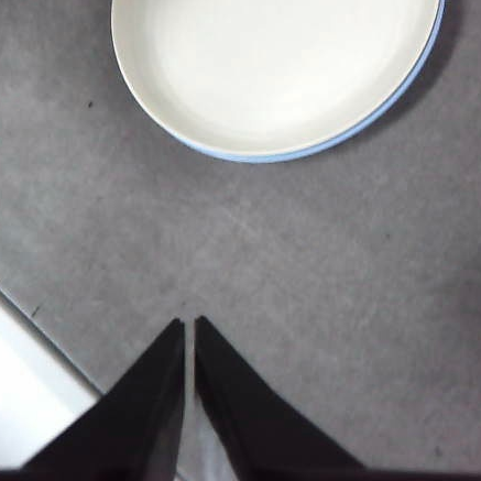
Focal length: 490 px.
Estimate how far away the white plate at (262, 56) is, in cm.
30.7
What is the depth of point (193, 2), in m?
0.357
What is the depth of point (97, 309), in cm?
34.6
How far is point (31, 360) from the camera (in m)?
0.355
